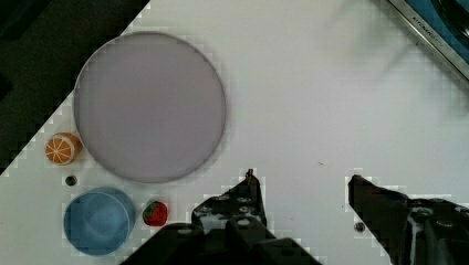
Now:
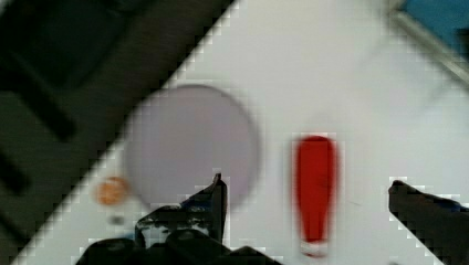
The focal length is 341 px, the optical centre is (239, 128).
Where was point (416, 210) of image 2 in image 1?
on the gripper
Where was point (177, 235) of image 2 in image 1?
on the gripper
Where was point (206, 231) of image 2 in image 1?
on the gripper
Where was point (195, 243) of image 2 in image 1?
on the gripper
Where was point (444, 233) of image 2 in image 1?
on the gripper
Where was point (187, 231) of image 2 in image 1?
on the gripper
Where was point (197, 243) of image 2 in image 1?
on the gripper
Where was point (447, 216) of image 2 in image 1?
on the gripper
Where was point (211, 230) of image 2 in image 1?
on the gripper
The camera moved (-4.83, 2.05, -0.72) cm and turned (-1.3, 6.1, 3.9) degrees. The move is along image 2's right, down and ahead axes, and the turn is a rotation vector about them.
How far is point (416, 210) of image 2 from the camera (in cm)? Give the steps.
Match in image 1: it moves with the camera, so can't triangulate
Depth by eye ≈ 14.7 cm
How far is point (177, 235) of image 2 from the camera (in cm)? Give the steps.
Match in image 1: it moves with the camera, so can't triangulate
Depth by eye ≈ 10.2 cm
